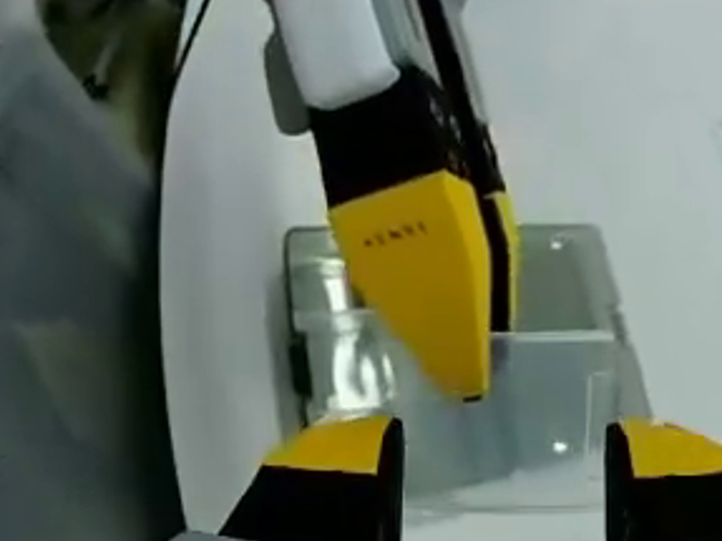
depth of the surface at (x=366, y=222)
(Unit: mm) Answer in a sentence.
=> The surface at (x=366, y=222) lies at roughly 96mm from the camera.
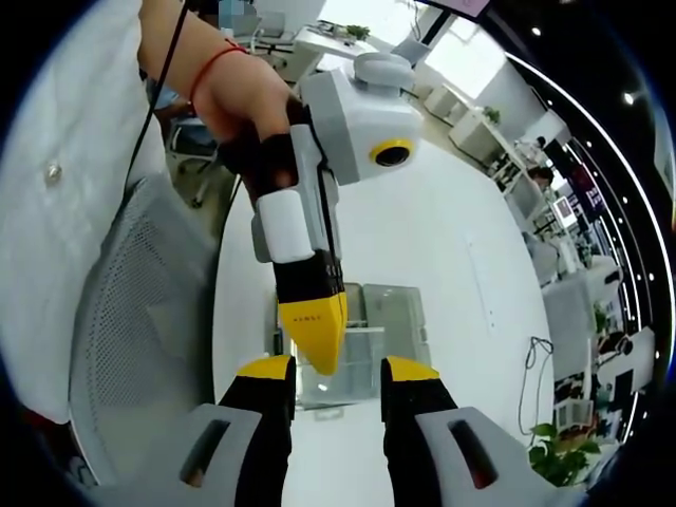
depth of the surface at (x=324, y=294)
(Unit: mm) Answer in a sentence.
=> The surface at (x=324, y=294) lies at roughly 100mm from the camera.
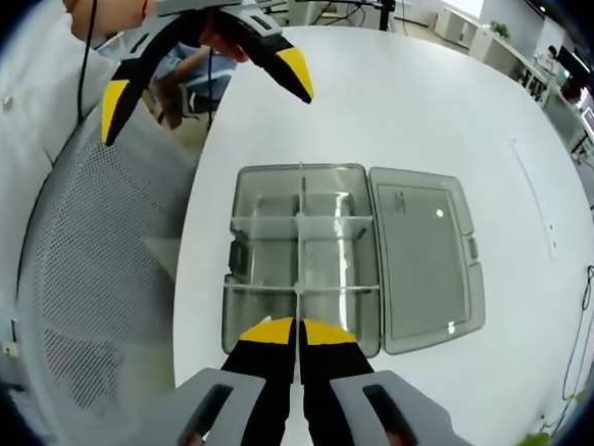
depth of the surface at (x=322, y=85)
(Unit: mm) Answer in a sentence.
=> The surface at (x=322, y=85) lies at roughly 310mm from the camera.
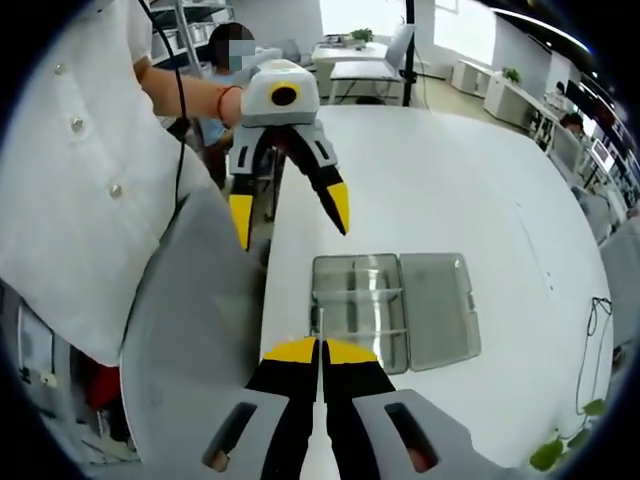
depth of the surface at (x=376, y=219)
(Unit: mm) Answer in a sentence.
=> The surface at (x=376, y=219) lies at roughly 370mm from the camera.
